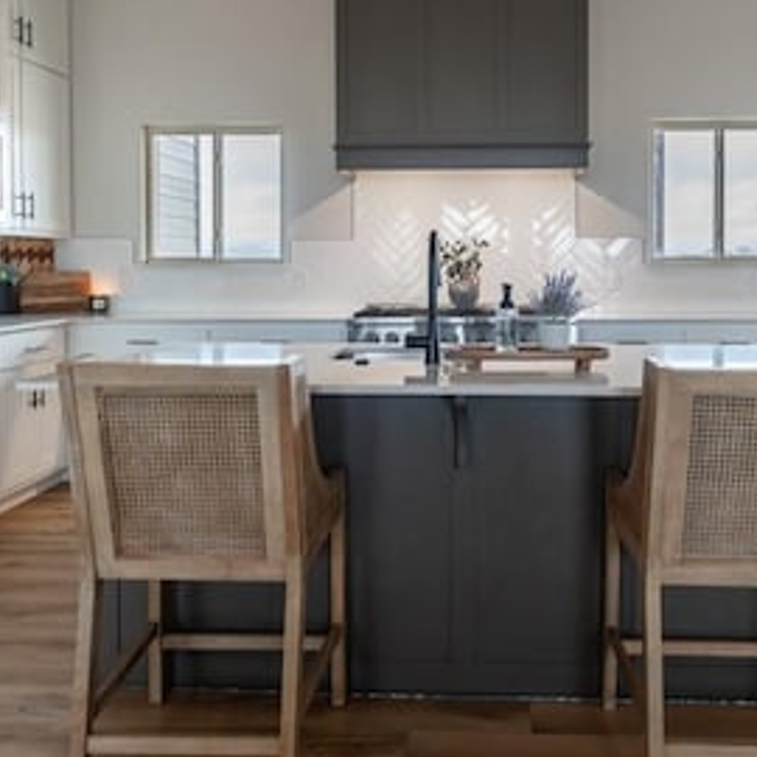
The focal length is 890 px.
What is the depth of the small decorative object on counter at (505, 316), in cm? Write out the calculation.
Endpoints: (506, 281), (504, 351)
True size ≈ 34.7 cm
Size in the image = sqrt((506 - 504)^2 + (351 - 281)^2) = 70 px
Depth = focal length * true size / size in the image = 890 * 34.7 / 70 = 441.2 cm
